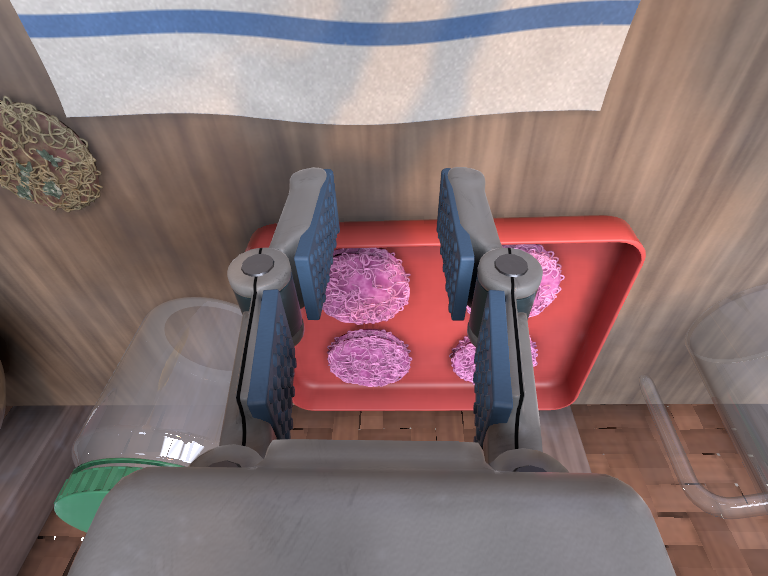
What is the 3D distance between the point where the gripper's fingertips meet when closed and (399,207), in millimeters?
153

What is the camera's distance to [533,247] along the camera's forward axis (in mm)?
293

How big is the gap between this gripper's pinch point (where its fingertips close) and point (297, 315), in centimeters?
4.2

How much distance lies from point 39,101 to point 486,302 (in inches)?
11.02

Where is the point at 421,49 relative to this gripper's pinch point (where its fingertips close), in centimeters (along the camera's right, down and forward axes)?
(1.8, -10.1, 8.2)

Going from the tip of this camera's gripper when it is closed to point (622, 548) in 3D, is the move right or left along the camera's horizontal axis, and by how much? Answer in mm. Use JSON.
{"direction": "right", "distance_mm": 26}

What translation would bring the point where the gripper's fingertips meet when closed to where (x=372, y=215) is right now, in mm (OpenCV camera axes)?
(-9, -29, 154)

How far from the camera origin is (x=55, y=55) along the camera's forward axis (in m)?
0.222

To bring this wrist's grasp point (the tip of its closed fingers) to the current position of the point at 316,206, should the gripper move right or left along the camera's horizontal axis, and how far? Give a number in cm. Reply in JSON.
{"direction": "left", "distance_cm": 2.0}

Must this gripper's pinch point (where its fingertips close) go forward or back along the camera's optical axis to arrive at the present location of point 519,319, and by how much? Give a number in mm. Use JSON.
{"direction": "back", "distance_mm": 35}

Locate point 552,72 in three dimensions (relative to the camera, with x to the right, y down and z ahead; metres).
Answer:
(0.087, -0.111, 0.222)

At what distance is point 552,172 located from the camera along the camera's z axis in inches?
10.36

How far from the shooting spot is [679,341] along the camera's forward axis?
372mm

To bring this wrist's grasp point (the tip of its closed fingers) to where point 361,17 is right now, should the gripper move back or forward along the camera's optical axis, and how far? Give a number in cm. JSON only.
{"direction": "forward", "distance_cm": 7.3}

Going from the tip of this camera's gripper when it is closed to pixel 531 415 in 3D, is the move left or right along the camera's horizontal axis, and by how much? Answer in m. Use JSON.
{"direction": "right", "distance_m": 0.027}

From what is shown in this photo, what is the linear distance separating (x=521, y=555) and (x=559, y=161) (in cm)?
25.2

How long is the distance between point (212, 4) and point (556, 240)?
223 mm

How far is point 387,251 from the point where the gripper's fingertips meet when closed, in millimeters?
168

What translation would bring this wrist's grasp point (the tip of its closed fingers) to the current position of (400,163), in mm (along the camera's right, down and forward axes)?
(9, -56, 127)

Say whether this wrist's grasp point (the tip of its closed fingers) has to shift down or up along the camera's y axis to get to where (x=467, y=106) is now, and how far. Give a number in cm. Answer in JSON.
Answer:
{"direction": "up", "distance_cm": 8.0}
